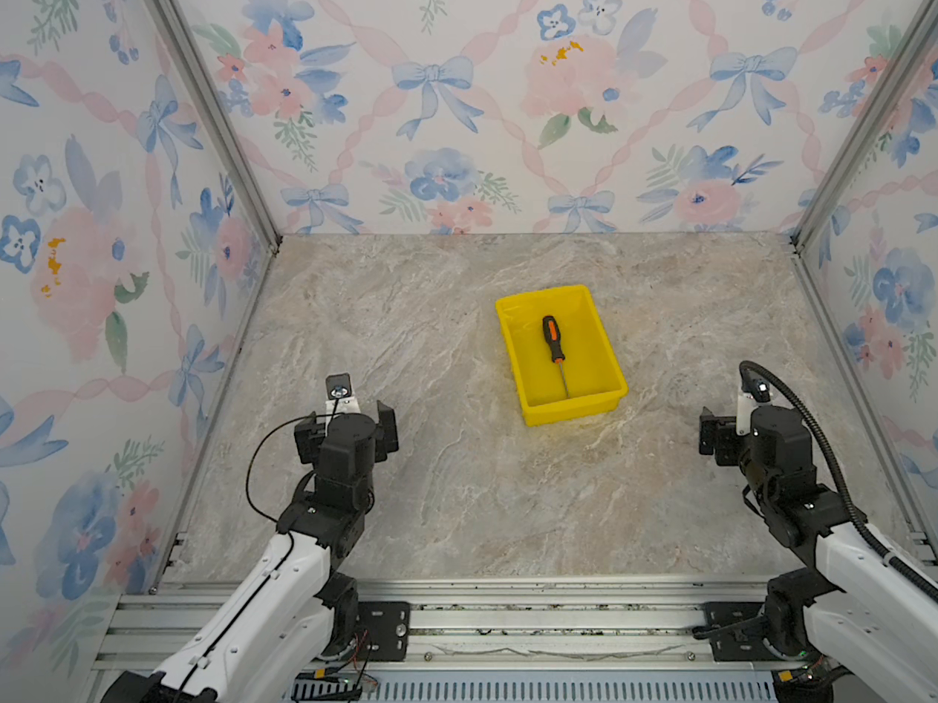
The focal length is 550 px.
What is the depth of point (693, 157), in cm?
110.5
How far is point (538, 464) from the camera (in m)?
0.908
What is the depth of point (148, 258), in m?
0.851
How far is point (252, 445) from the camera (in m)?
0.928
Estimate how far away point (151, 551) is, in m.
0.860
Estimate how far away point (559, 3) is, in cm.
88.3
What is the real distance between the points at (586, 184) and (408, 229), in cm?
40.5
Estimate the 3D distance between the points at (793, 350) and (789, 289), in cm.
16.2
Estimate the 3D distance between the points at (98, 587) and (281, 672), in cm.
36.8
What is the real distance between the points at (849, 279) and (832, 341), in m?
0.129
